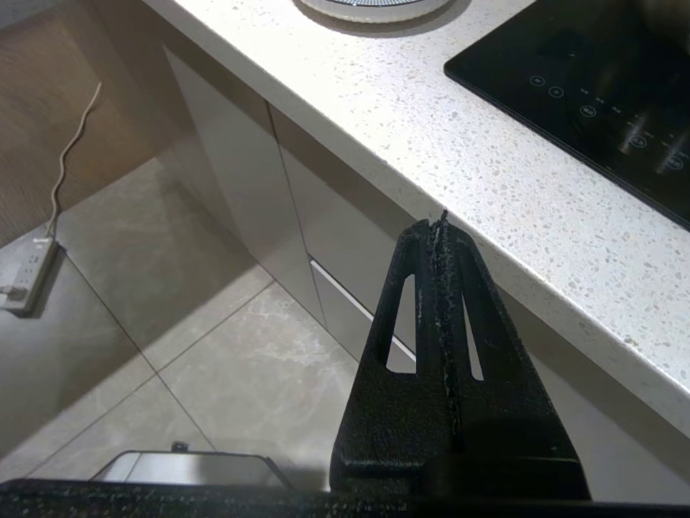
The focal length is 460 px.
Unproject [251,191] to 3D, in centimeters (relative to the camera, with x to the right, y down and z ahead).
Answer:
(-15.4, -11.2, 79.2)

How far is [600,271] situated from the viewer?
0.29 m

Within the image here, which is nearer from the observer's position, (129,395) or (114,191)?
(129,395)

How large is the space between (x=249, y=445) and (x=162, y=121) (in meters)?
0.71

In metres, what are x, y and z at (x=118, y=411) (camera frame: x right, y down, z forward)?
(-0.512, 0.347, 1.102)

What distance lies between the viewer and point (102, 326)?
1211 millimetres

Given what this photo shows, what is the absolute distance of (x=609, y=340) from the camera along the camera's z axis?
0.28 metres

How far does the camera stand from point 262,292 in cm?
123.3

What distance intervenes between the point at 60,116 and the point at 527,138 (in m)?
1.65

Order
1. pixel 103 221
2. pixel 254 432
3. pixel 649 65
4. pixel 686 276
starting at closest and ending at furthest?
pixel 686 276, pixel 649 65, pixel 254 432, pixel 103 221

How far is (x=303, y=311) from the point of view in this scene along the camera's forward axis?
1199 mm

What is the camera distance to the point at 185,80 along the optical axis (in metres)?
0.66

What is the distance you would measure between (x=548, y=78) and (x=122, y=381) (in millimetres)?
1119

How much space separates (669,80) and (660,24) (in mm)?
53

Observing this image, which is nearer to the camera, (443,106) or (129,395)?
(443,106)

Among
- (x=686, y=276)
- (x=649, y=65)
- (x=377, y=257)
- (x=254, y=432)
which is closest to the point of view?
(x=686, y=276)

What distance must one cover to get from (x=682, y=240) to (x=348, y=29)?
325mm

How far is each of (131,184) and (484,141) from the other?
1321 millimetres

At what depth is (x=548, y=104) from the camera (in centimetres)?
35.3

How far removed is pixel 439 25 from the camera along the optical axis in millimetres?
418

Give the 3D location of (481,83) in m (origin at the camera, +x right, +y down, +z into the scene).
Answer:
(0.111, -0.143, 0.369)

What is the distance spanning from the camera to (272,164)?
2.014 feet

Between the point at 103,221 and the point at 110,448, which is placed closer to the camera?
the point at 110,448
